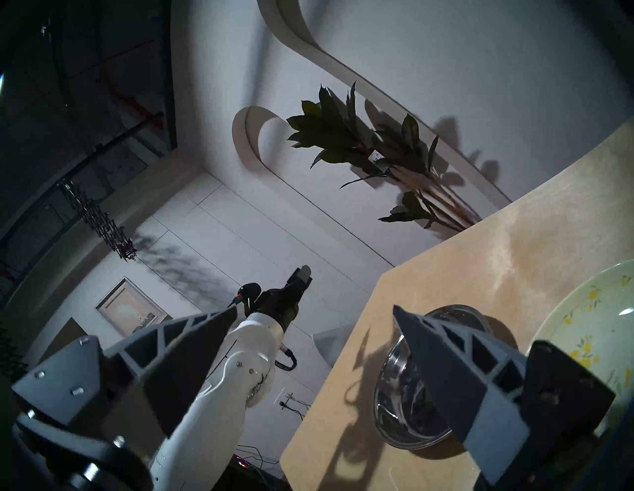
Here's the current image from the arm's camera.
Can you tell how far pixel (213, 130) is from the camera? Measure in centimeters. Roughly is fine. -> About 218 cm
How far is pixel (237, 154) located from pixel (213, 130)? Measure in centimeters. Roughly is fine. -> About 33 cm
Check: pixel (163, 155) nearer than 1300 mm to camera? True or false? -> False
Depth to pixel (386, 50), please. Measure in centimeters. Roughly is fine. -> About 121 cm
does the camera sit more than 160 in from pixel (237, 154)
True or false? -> False
